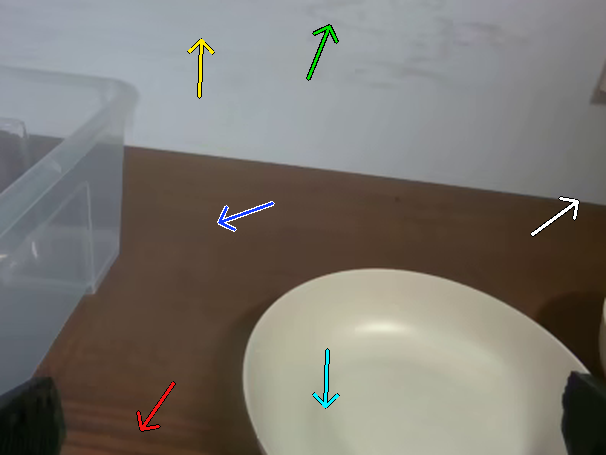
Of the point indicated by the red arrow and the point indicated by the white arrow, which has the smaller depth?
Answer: The point indicated by the red arrow.
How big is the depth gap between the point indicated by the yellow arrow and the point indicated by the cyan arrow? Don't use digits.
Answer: Twenty-five centimetres.
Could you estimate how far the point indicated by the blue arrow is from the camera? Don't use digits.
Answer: Forty-eight centimetres.
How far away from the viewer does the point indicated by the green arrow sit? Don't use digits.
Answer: Fifty-three centimetres.
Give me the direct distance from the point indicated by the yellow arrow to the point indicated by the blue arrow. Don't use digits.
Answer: Twenty-two centimetres.
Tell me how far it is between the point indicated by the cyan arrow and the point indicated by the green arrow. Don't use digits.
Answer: Forty centimetres.
